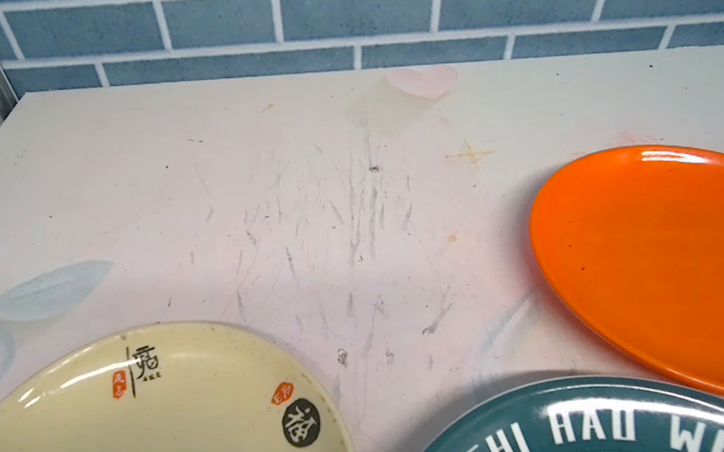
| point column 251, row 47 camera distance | 43.0 cm |
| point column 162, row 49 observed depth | 42.7 cm |
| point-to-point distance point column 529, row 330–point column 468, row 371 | 3.7 cm |
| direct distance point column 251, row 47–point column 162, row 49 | 7.4 cm |
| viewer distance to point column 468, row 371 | 21.0 cm |
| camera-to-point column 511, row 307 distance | 23.7 cm |
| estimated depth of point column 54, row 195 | 30.5 cm |
